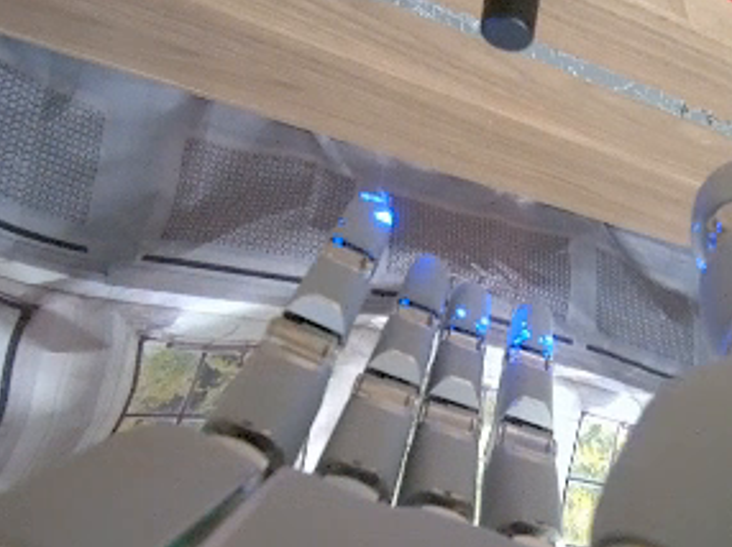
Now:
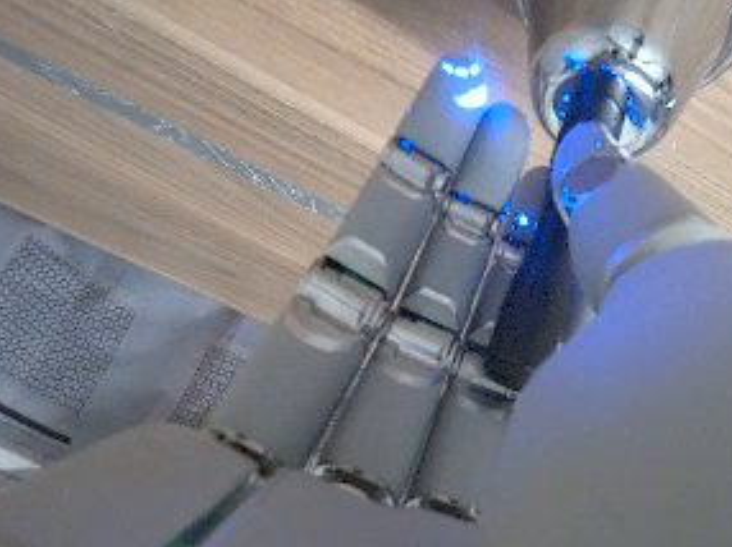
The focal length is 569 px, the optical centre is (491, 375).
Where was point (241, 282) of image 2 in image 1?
[204, 61]
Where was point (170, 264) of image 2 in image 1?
[123, 53]
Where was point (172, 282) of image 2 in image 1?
[130, 75]
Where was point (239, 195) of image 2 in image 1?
out of view
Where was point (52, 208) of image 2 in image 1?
out of view
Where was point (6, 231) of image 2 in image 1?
out of view
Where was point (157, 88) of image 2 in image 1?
out of view
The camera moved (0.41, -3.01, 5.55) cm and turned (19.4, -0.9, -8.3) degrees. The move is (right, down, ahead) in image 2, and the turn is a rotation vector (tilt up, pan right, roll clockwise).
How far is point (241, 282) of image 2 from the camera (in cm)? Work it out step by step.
In image 1: (204, 61)
Lens distortion: small, but non-square pixels can throw off triangulation
Depth by eye ~ 48.7 cm
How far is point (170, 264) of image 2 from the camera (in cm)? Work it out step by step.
In image 1: (123, 53)
Lens distortion: small, but non-square pixels can throw off triangulation
Depth by eye ~ 50.2 cm
